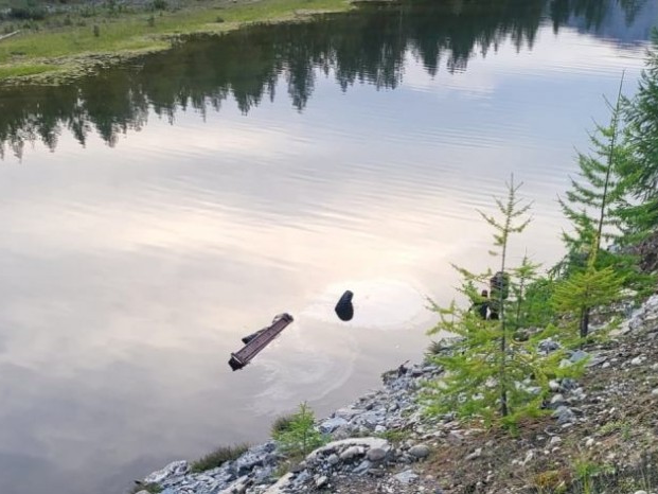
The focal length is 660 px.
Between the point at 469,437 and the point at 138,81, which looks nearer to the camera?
the point at 469,437

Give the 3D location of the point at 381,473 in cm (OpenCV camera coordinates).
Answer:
(84, 359, 1043)

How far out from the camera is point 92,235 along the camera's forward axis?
2755 centimetres

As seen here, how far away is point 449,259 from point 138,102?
32.2 m

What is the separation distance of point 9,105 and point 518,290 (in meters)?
45.6

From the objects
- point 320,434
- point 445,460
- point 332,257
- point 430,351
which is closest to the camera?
point 445,460

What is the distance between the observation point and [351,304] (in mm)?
21441

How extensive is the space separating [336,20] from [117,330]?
6662 centimetres

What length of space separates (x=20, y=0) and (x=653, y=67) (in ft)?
252

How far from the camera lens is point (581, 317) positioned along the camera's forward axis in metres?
12.4

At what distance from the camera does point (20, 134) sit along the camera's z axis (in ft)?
138

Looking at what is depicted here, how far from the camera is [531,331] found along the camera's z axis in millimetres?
15989

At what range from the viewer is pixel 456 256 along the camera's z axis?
24.8 m

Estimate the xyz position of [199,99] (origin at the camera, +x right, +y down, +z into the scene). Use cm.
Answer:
(-972, -1111, 4930)

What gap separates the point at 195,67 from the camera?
57016 mm

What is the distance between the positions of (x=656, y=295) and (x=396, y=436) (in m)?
6.44

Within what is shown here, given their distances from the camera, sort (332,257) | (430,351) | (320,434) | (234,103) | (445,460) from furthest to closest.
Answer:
(234,103) → (332,257) → (430,351) → (320,434) → (445,460)

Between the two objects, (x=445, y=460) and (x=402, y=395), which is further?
(x=402, y=395)

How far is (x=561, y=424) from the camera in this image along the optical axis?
9451 millimetres

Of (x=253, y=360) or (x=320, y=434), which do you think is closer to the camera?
(x=320, y=434)

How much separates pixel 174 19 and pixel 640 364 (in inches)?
2910

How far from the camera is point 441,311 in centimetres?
996

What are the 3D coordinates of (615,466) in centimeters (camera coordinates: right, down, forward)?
(333, 256, 767)
